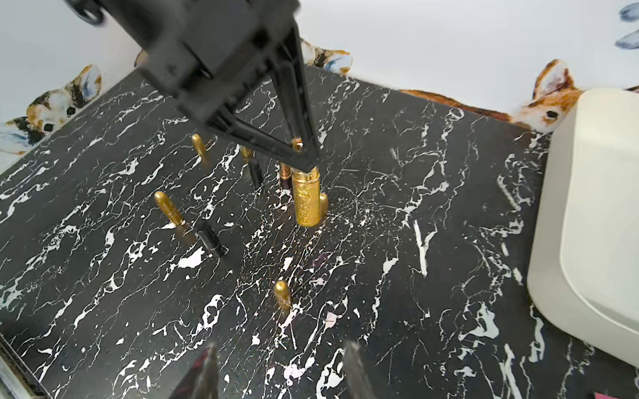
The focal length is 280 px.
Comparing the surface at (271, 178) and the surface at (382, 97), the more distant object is the surface at (382, 97).
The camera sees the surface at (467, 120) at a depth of fifty-six centimetres.
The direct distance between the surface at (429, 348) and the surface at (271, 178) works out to thirty-two centimetres.
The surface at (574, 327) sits thirty-five centimetres from the camera.
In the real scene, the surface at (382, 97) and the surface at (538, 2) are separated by twenty-five centimetres, point to point.
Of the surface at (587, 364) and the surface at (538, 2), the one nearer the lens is the surface at (587, 364).
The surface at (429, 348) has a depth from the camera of thirty-five centimetres.
